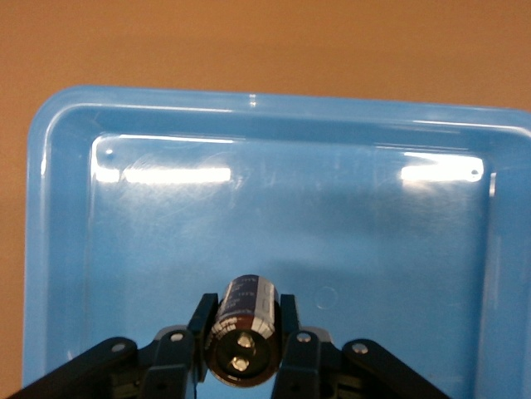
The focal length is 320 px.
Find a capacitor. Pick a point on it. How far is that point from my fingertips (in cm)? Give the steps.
Where the fingertips would meet: at (247, 324), depth ≈ 16.4 cm
Capacitor: at (244, 329), depth ≈ 12.0 cm
Forward = object depth - fingertip depth = 12.0 - 16.4 = -4.4 cm
Right of the fingertips ≈ 0.1 cm
Down from the fingertips ≈ -1.5 cm
Total distance = sqrt(forward^2 + right^2 + down^2) = sqrt((-4.4)^2 + 0.1^2 + (-1.5)^2) = 4.6 cm
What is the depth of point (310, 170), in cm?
22.6
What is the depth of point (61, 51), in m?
0.23
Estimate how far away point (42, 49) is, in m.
0.23
